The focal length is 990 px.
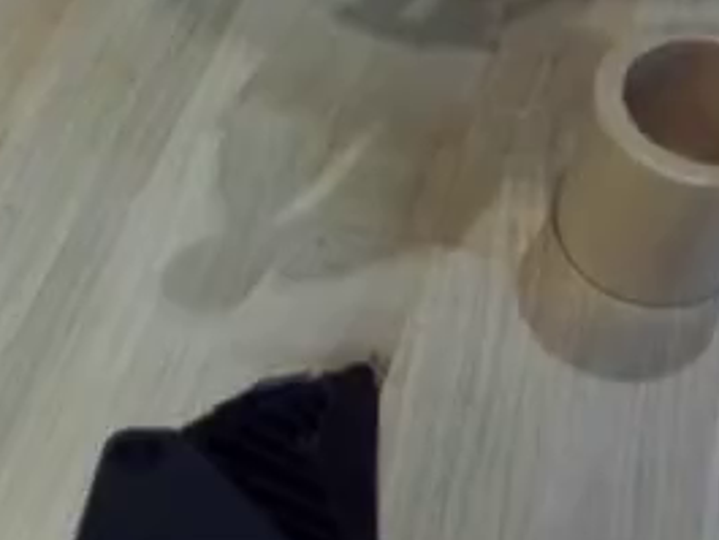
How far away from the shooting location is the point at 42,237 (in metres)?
0.304

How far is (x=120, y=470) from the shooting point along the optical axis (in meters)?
0.144

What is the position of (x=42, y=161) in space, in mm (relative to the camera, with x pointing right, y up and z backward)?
(-101, 34, -320)

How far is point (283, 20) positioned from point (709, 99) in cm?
15.1

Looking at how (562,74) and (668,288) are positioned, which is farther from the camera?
(562,74)

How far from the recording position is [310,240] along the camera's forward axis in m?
0.304

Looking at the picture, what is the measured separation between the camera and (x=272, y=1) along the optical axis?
360 millimetres

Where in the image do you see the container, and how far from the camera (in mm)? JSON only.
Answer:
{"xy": [685, 166], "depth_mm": 247}

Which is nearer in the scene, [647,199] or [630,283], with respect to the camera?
[647,199]

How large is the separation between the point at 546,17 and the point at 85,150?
0.549 ft

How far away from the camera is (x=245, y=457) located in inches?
6.05

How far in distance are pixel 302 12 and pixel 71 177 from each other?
0.338 ft

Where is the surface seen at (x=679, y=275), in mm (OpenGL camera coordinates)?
(90, -2, -276)

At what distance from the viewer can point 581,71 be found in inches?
13.50

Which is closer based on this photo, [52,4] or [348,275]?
[348,275]

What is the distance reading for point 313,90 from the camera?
0.337 m

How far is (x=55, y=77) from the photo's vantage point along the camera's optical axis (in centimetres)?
34.0

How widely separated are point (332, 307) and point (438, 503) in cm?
6.7
